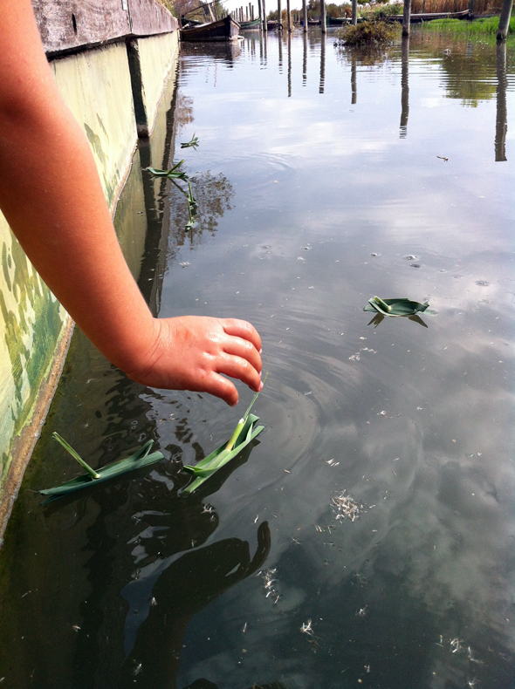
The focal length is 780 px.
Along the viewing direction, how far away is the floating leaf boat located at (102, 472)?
91.7 cm
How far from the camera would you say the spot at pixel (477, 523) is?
89.0 cm
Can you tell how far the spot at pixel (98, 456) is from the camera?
97.3 cm
